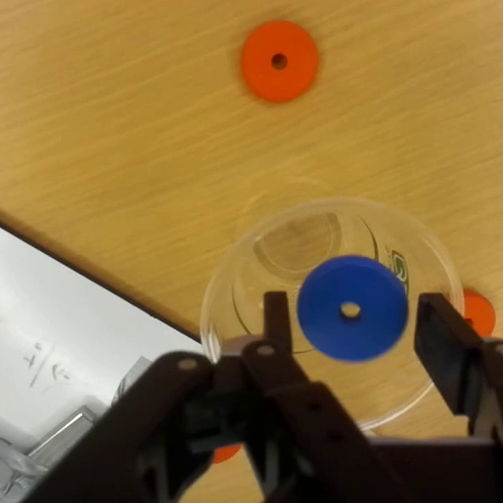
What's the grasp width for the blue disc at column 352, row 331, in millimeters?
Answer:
34 millimeters or so.
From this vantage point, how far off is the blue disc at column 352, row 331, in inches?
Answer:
Approximately 6.3 inches.
